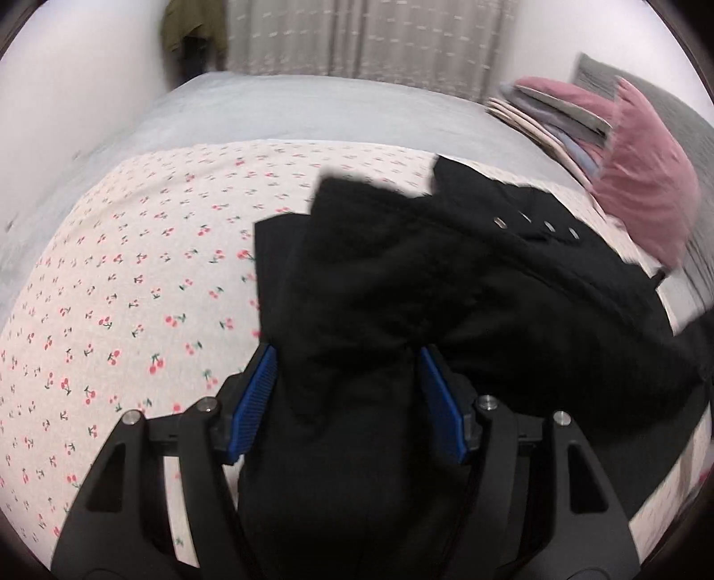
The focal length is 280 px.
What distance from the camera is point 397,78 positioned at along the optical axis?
1604mm

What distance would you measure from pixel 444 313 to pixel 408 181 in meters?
0.28

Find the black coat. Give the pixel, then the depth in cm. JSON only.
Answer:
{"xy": [447, 290], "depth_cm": 12.5}

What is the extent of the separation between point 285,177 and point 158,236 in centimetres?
17.6

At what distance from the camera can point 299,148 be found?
393 millimetres

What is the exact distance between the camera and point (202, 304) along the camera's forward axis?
0.657 ft

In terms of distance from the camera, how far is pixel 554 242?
0.925 ft

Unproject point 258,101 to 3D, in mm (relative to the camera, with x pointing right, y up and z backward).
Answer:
(-247, 519, -608)

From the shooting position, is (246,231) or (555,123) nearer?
(246,231)

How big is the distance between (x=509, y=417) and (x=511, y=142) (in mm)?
935

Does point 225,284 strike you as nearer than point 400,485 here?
No

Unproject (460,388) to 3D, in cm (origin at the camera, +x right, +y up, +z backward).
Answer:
(3.9, -3.5, -8.5)

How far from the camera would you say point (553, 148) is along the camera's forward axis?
2.198ft

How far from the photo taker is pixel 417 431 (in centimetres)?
12.5

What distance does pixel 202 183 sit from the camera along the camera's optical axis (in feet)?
1.01

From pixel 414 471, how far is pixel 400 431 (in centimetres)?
2.3

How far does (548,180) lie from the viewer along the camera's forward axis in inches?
20.88

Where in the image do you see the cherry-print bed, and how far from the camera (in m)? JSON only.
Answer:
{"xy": [133, 290], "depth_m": 0.196}

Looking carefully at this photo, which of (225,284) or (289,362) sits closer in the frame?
(289,362)
